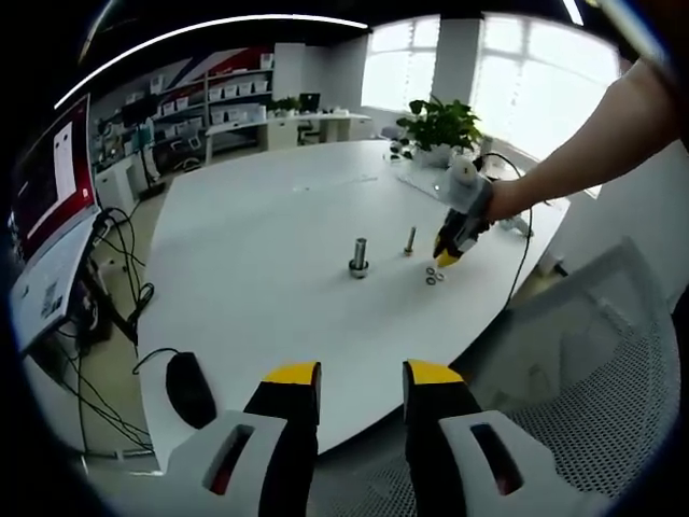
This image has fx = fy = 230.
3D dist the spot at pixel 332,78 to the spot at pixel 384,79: 175 centimeters
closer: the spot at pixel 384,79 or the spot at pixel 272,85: the spot at pixel 384,79
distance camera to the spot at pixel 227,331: 29 centimeters
